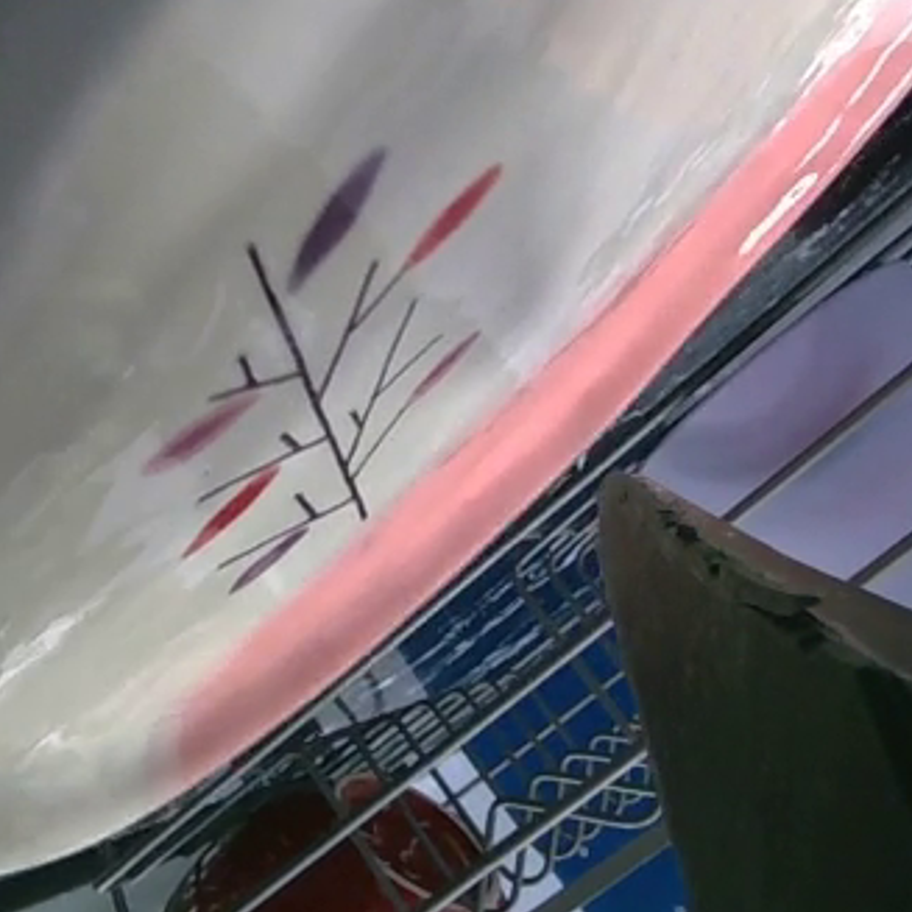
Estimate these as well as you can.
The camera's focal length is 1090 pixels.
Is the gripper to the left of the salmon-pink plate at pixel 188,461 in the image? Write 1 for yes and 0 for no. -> 0
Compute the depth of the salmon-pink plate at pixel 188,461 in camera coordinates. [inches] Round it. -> 5
